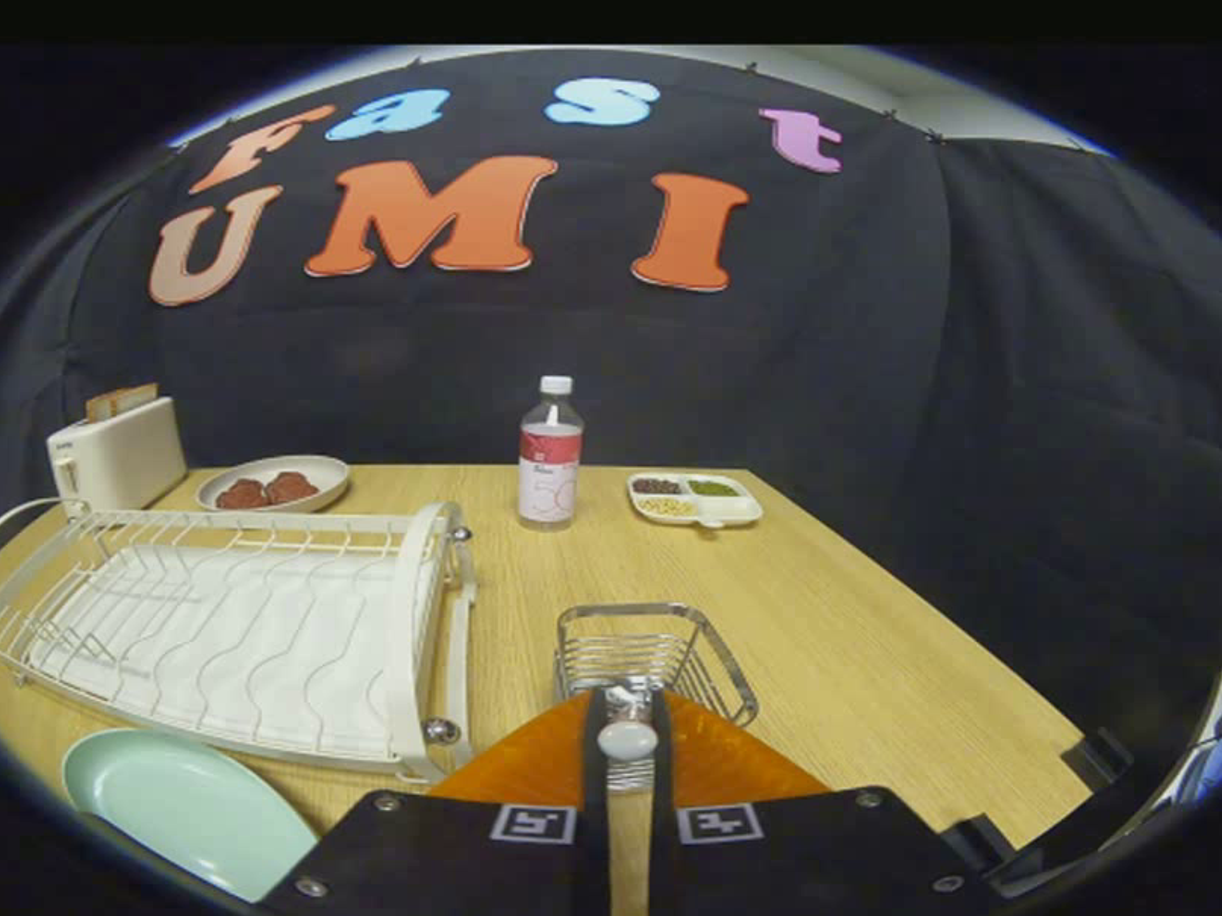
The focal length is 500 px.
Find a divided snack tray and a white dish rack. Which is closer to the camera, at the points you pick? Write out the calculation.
Divided snack tray: pixel (718, 510), depth ≈ 57.9 cm
White dish rack: pixel (233, 627), depth ≈ 29.3 cm
Depths: 29.3 < 57.9
Closer to the camera: white dish rack
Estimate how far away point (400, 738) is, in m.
0.169
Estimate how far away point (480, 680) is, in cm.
30.4
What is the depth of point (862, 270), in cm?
68.6
